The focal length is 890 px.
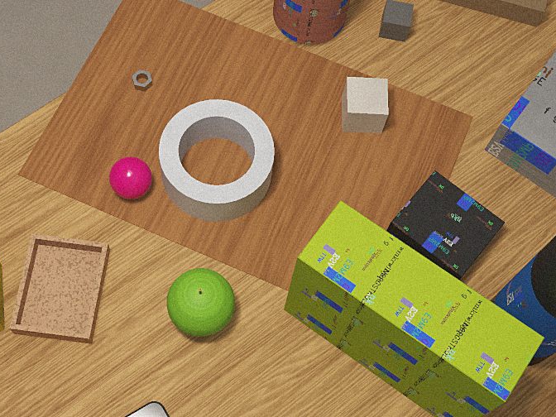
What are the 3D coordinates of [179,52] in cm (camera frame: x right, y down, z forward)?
(-10.8, -17.1, 97.8)

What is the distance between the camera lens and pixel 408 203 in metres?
0.897

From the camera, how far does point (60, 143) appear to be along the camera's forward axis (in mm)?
927

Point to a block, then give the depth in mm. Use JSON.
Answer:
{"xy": [395, 21], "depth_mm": 977}

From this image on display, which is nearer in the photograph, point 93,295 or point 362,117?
point 93,295

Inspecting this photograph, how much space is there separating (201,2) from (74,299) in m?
1.007

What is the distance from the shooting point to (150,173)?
0.889 metres

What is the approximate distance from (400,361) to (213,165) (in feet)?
0.954

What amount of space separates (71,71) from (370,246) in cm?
107.4

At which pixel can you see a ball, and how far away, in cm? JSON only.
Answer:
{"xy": [130, 177], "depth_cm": 87.3}

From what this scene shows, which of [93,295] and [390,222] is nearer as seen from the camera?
[93,295]

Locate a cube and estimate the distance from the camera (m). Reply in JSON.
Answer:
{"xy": [364, 105], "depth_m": 0.919}

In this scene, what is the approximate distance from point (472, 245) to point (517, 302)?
11.7cm

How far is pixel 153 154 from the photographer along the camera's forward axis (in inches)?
36.58

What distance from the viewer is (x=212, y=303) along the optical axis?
0.814 m

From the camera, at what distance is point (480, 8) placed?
1.020m

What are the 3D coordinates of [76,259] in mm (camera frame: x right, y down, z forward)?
(-199, 50, 878)

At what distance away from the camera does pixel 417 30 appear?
1010mm

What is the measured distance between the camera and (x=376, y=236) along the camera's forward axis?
741 millimetres

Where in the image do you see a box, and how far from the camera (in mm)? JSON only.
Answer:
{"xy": [408, 318], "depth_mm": 716}
